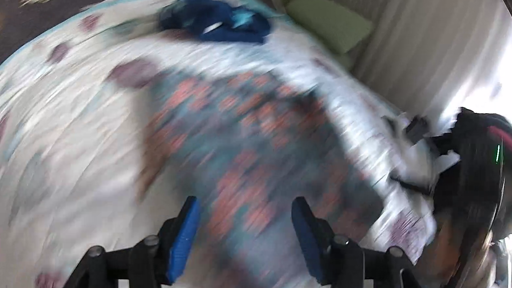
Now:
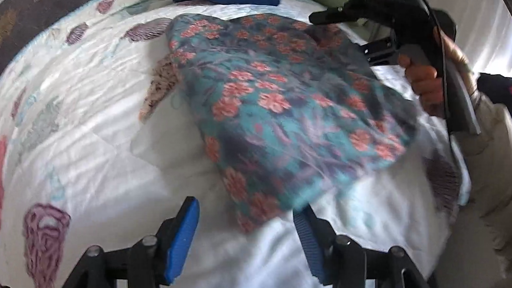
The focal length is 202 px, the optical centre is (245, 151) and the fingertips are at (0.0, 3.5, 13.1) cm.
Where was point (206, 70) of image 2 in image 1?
[195, 173]
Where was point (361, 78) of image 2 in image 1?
[338, 169]
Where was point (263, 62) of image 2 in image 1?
[249, 152]
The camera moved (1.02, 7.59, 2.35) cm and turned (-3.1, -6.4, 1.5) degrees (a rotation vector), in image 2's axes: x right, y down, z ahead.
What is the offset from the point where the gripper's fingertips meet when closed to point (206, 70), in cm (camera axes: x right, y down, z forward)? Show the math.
In image 1: (195, 173)
Lens distortion: too large to triangulate
Depth by eye ~ 16.3 cm
Right of the camera ~ -3.4 cm
Down from the camera ~ -7.1 cm
Offset = (right, down, depth) - fingertips = (-3.4, -7.1, 16.3) - (0.0, 3.5, 13.1) = (-3.4, -10.6, 3.2) cm
Would closing now pinch that exact spot? no
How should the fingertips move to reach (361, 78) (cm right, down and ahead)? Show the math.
In image 1: (338, 169)
Lens distortion: too large to triangulate
Depth by eye ~ 16.0 cm
Right of the camera ~ 11.1 cm
Down from the camera ~ -7.1 cm
Offset = (right, down, depth) - fingertips = (11.1, -7.1, 16.0) - (0.0, 3.5, 13.1) = (11.1, -10.6, 2.9) cm
Would closing now pinch that exact spot? no
